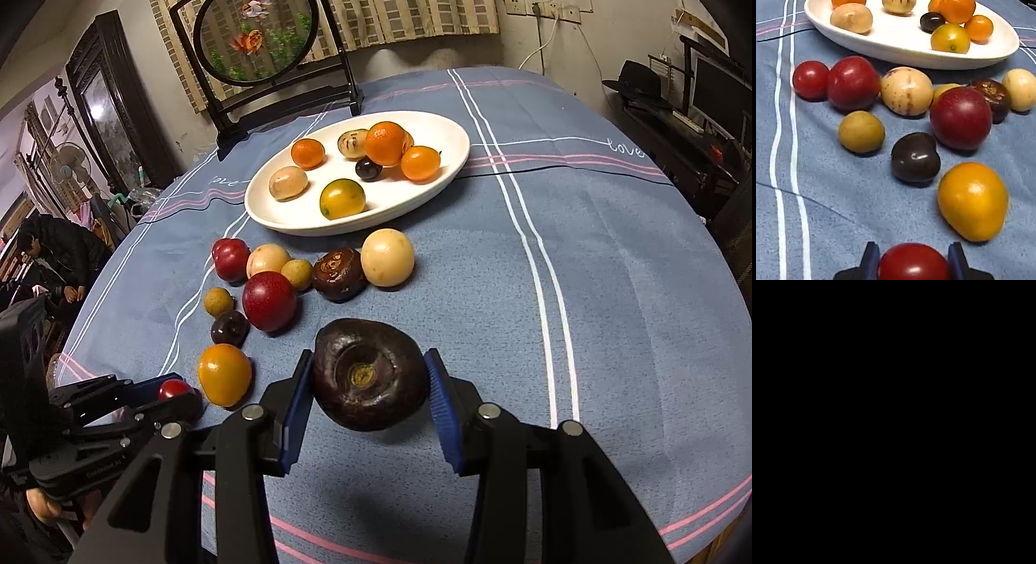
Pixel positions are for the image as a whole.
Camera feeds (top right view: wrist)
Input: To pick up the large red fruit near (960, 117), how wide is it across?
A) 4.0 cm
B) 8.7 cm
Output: A)
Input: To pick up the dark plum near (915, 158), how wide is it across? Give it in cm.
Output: 2.8 cm
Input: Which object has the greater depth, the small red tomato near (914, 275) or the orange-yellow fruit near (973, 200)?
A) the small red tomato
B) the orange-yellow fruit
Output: B)
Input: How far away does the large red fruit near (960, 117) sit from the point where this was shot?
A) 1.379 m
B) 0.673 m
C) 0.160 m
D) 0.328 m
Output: C)
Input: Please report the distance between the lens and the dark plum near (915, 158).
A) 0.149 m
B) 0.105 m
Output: A)
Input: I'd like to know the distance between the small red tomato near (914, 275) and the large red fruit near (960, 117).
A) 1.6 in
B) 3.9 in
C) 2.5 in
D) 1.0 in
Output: B)
